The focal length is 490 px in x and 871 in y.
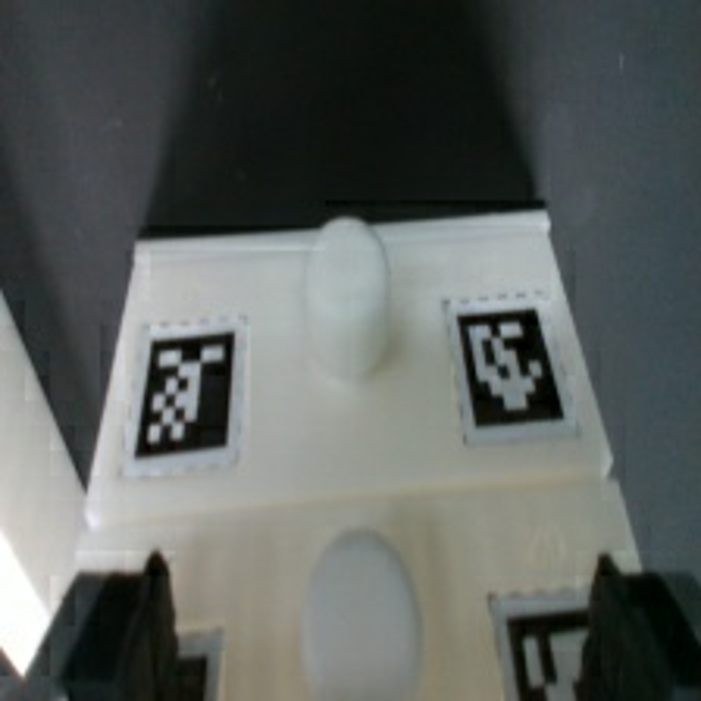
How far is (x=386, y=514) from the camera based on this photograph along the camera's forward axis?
0.10 meters

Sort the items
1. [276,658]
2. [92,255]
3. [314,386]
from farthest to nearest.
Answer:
[92,255]
[314,386]
[276,658]

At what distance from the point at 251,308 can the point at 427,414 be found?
45mm

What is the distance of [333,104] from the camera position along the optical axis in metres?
0.12

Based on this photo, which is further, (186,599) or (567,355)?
(567,355)

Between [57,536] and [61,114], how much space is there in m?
0.08

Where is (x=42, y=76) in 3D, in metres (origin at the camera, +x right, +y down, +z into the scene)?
(-0.070, -0.034, 0.111)

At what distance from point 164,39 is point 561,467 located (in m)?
0.10

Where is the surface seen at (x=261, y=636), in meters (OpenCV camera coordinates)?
(-0.017, 0.030, 0.091)

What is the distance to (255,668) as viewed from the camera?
0.293ft

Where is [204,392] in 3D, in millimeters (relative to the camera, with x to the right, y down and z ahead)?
(-34, 6, 112)

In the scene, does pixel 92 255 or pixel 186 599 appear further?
pixel 92 255

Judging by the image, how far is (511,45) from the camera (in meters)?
0.12

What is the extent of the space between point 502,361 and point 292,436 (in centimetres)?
5.0

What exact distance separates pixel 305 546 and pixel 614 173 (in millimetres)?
100

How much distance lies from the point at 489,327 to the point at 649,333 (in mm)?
74

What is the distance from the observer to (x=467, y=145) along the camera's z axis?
0.13 metres

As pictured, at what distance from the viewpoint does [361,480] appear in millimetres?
103

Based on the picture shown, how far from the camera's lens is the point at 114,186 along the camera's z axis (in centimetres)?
12.4

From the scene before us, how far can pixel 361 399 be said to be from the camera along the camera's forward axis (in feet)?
0.36

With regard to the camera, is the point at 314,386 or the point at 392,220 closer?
the point at 314,386

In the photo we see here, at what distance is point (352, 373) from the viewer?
111 mm

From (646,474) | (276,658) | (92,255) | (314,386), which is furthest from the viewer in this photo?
(646,474)
